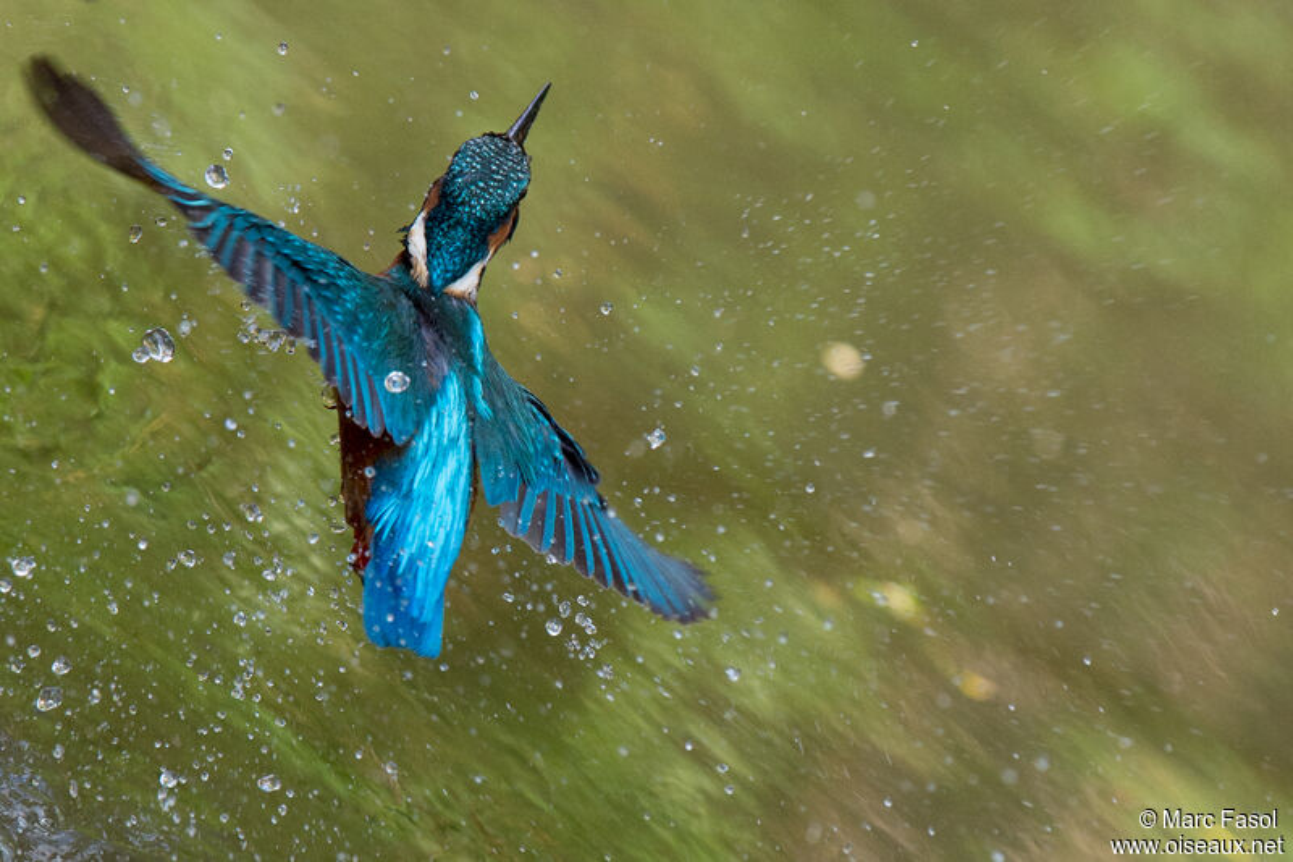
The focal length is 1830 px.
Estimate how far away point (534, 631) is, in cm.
63.4
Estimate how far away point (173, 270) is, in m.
0.630
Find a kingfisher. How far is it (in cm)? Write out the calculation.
Location: (414, 382)
Opposite edges: (46, 57), (676, 620)
Apparent size = √((676 − 46)² + (620 − 57)²) = 845 px
True size ≈ 23.0 cm
Distance = focal length × true size ÷ apparent size = 1830 × 23.0 ÷ 845 = 49.8 cm
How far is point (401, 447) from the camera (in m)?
0.496
